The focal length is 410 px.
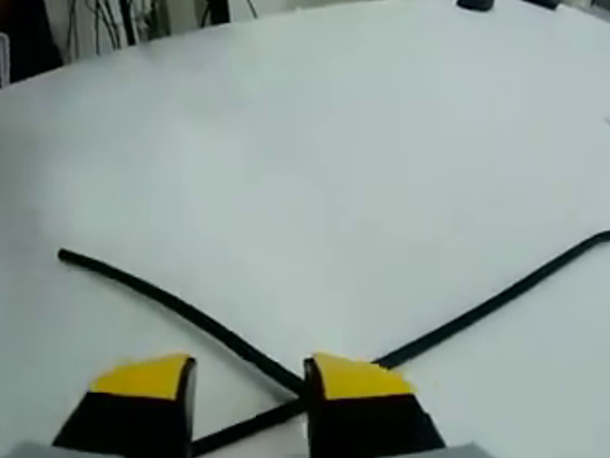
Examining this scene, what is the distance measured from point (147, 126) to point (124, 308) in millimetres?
182

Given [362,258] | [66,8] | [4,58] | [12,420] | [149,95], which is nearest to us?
[12,420]

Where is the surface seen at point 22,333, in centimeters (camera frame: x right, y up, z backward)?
(-13.8, -5.8, -16.3)

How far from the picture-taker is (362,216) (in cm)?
22.7

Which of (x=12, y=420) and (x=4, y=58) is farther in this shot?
(x=4, y=58)

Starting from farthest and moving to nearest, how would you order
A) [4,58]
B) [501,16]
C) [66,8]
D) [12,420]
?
1. [66,8]
2. [4,58]
3. [501,16]
4. [12,420]

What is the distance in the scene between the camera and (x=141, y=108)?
33.1cm

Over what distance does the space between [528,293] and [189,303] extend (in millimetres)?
168

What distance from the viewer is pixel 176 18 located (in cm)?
210.5

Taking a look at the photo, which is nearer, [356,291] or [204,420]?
[204,420]

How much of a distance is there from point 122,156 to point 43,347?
6.37 inches

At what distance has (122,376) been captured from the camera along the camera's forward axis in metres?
0.093

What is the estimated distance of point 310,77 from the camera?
14.47 inches

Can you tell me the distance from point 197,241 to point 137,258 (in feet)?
0.111

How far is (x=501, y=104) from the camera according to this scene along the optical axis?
0.329 meters

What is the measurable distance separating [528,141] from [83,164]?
34.6 cm

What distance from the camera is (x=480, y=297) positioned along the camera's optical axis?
18.4 centimetres

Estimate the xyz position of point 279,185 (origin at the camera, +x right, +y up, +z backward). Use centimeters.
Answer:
(-1.5, 2.7, -24.9)

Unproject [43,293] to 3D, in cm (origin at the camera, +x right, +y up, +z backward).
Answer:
(-13.7, -3.8, -18.2)

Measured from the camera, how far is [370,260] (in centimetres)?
20.4

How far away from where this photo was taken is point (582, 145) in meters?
0.281

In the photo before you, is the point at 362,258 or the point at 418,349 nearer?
the point at 418,349

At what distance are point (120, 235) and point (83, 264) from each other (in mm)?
30
